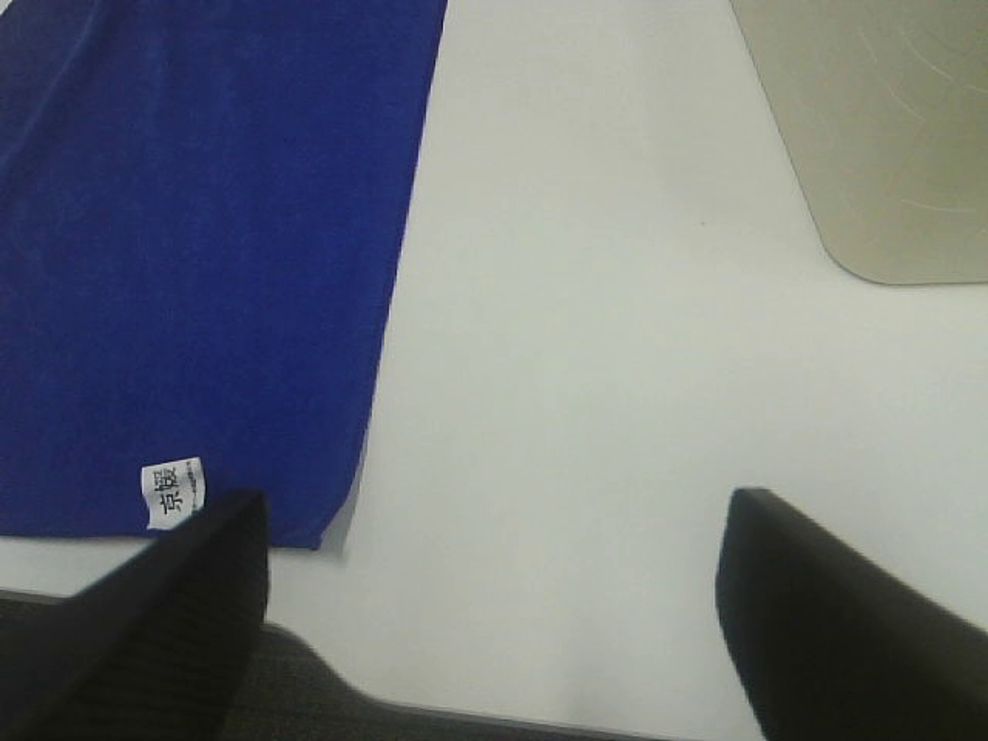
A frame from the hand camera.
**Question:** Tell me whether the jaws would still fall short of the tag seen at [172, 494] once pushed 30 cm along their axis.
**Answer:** no

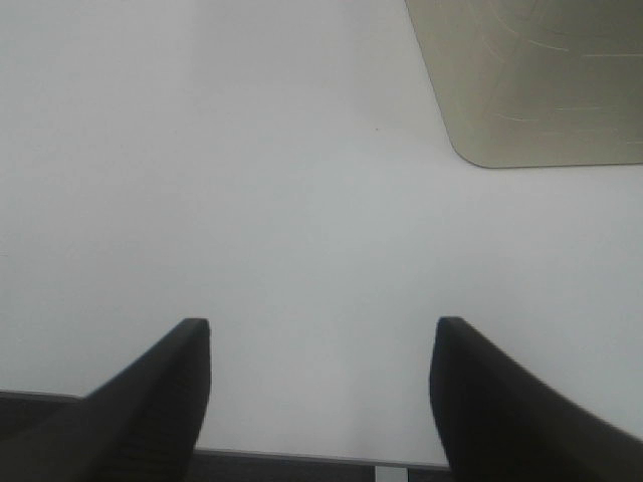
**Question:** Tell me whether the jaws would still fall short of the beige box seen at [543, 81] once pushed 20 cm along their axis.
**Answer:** yes

